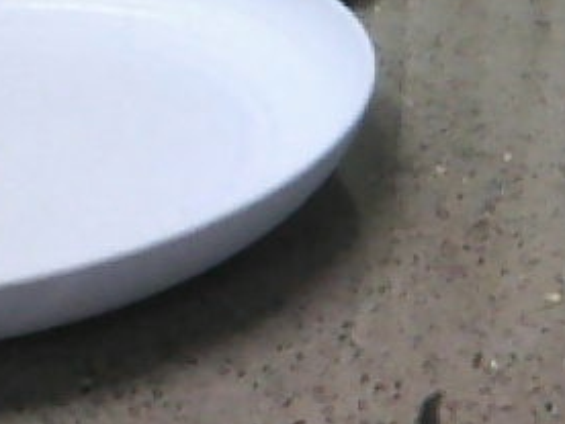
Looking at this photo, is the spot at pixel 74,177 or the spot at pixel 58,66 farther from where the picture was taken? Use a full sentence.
Of the two, the spot at pixel 74,177 and the spot at pixel 58,66, the farther is the spot at pixel 58,66.
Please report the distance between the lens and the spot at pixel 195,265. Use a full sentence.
The spot at pixel 195,265 sits 222 millimeters from the camera.
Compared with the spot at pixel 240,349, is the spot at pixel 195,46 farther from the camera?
Yes.
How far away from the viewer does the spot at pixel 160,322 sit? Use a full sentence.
The spot at pixel 160,322 appears at a camera distance of 233 millimeters.
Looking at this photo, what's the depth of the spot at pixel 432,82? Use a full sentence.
The spot at pixel 432,82 appears at a camera distance of 345 millimeters.
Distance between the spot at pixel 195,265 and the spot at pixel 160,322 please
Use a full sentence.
Taking depth into account, the spot at pixel 195,265 and the spot at pixel 160,322 are 20 millimeters apart.
